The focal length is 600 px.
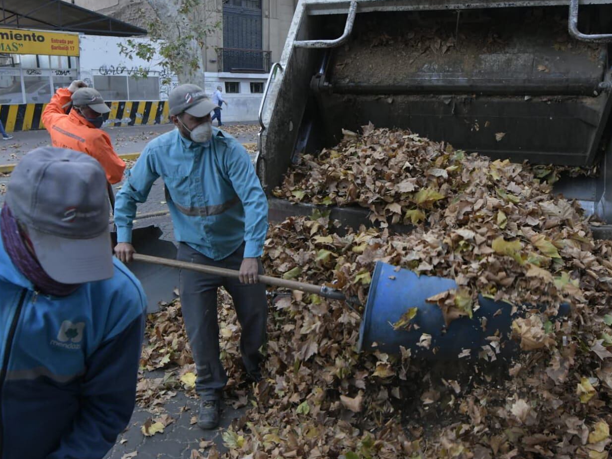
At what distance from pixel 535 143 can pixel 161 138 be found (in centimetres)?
291

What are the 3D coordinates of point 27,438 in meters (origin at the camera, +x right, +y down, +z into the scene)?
(-0.67, 0.51, 1.41)

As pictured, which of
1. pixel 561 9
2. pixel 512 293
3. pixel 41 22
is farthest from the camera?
pixel 41 22

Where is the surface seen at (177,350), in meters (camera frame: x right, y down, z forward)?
(-0.85, 0.80, 3.88)

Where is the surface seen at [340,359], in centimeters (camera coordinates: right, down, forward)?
(17, 65, 300)

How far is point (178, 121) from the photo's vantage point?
122 inches

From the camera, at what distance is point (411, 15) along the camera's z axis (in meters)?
4.91

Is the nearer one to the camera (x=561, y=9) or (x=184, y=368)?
(x=184, y=368)

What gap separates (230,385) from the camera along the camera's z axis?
351 centimetres

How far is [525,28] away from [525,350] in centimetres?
306

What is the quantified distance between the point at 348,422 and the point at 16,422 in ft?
6.10

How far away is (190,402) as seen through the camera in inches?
136

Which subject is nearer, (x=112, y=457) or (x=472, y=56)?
(x=112, y=457)

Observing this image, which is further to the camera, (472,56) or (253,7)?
(253,7)

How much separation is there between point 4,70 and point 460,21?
16842 millimetres

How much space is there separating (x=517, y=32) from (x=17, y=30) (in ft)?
56.6

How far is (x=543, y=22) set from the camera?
464 centimetres

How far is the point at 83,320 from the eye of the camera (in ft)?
4.57

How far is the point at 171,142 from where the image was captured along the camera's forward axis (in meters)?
3.19

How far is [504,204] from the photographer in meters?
3.30

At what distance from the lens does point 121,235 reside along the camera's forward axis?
11.0ft

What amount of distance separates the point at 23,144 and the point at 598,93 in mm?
14312

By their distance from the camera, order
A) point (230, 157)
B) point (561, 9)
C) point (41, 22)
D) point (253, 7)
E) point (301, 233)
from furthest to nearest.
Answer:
1. point (253, 7)
2. point (41, 22)
3. point (561, 9)
4. point (301, 233)
5. point (230, 157)
